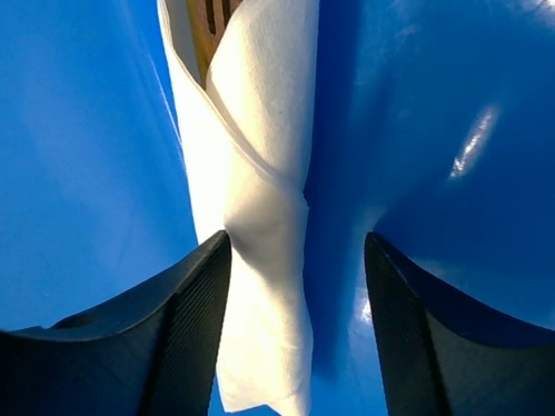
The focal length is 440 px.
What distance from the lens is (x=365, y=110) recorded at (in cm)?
12.9

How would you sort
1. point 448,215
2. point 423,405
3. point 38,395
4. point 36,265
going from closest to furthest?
1. point 38,395
2. point 423,405
3. point 448,215
4. point 36,265

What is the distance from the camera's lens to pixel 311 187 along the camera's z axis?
15.7cm

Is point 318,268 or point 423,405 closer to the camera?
point 423,405

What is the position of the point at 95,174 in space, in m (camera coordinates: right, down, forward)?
(-0.069, -0.013, 0.170)

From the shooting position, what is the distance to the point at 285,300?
15.7cm

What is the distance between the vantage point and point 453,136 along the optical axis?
0.380 ft

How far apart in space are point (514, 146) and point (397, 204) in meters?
0.040

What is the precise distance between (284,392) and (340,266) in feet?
0.190

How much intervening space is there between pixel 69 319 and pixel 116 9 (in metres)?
0.133

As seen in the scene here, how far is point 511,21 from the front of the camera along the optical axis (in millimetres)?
95

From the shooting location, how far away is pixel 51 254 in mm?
162

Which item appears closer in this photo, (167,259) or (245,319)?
(245,319)

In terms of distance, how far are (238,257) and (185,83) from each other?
0.060 meters

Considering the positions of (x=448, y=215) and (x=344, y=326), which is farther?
(x=344, y=326)

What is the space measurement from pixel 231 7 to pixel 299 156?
0.147 feet

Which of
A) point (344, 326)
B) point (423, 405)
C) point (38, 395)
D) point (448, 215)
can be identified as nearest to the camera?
point (38, 395)

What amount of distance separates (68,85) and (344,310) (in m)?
0.135

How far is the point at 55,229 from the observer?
0.163 meters

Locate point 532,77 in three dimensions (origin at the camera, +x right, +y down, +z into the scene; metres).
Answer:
(0.060, -0.031, 0.097)

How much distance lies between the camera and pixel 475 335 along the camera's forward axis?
2.57 inches

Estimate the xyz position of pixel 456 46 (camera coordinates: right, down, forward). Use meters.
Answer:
(0.045, -0.041, 0.105)

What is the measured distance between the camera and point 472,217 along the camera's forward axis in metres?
0.124
